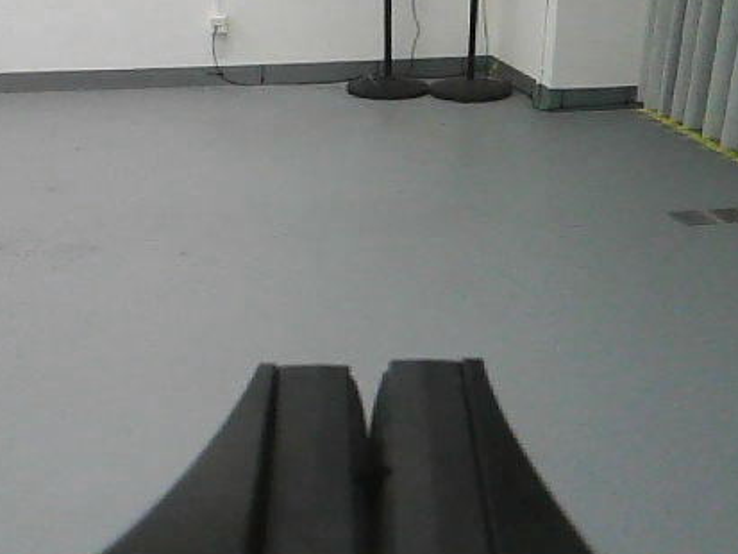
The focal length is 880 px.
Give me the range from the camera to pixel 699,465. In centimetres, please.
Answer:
About 159.6 cm.
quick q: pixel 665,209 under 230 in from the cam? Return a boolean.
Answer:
True
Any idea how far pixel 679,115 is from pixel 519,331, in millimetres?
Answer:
About 1881 mm.
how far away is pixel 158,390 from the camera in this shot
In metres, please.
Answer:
About 1.816 m.
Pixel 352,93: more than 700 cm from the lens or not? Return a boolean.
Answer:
False
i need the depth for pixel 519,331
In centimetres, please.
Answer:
About 202.7 cm.
